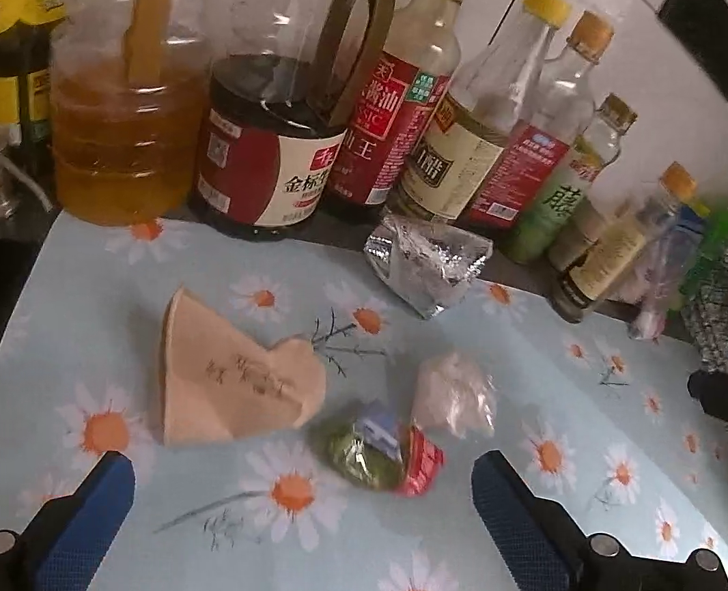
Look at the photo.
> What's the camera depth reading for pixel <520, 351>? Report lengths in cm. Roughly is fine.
35
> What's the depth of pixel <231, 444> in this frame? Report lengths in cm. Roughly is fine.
21
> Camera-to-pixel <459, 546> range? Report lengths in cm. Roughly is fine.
22
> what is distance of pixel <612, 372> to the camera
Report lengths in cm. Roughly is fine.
39
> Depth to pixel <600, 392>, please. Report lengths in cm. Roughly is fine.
36
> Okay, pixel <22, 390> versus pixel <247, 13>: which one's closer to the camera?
pixel <22, 390>
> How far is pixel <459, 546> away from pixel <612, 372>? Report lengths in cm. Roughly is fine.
28
